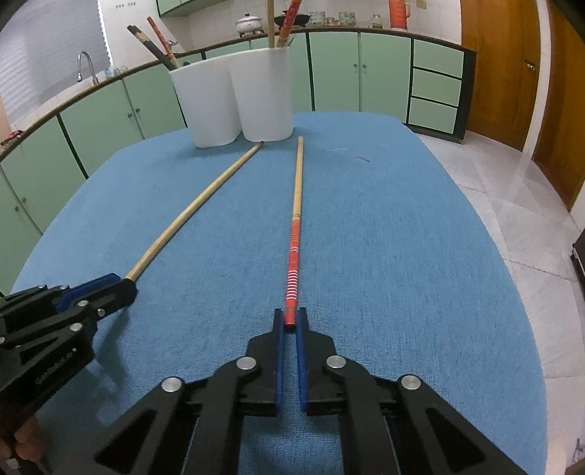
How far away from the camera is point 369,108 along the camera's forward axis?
1559 millimetres

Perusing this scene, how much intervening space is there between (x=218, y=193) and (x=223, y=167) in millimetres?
51

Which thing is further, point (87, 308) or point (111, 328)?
point (111, 328)

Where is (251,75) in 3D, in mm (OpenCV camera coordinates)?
(-45, -183, 225)

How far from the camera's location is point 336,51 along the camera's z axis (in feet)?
4.30

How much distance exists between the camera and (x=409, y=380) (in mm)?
59

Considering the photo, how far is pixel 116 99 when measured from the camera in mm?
1013

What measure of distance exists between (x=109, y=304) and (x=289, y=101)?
0.28 meters

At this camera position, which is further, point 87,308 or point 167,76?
point 167,76

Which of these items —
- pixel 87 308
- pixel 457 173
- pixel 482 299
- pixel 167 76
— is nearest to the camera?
pixel 87 308

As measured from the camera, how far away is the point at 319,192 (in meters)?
0.20

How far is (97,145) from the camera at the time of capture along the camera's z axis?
39.68 inches

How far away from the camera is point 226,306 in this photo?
0.432 feet

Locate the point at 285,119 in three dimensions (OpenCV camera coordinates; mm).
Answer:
(-9, -146, 273)

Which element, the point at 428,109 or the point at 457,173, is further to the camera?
the point at 428,109

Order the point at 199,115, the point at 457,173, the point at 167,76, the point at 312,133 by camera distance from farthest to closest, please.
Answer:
the point at 167,76, the point at 457,173, the point at 312,133, the point at 199,115

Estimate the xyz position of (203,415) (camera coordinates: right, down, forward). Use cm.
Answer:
(-2.3, 4.6, 4.7)

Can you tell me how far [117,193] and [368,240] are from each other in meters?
0.31

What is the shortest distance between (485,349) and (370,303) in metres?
0.08

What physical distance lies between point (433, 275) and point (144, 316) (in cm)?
18.7

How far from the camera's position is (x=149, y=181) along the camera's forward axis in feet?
0.86

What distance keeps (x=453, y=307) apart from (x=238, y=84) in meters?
0.29

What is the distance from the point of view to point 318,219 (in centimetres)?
17.7
